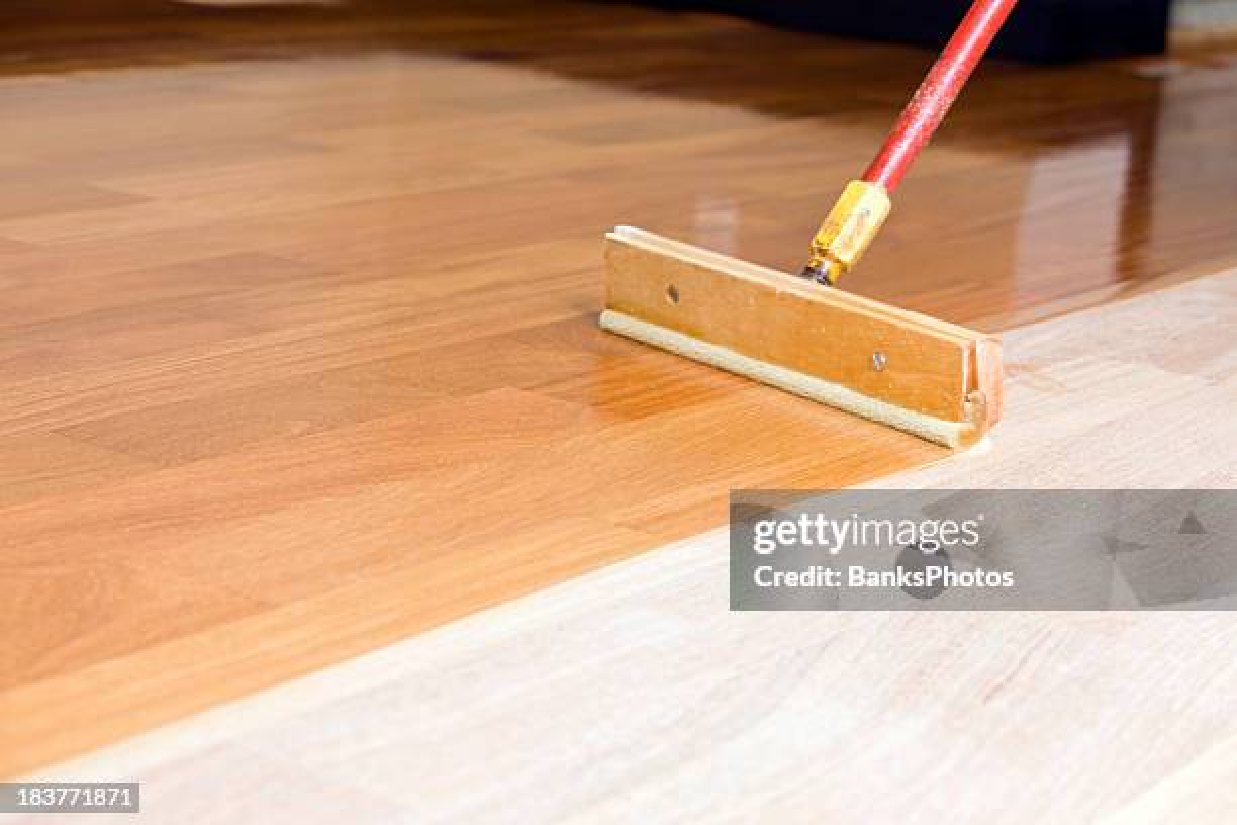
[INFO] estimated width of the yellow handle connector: 0.03 metres
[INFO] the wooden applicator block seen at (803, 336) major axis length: 0.26 metres
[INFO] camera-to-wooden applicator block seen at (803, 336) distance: 2.04 metres
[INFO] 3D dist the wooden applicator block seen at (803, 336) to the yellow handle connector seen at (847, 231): 0.12 metres
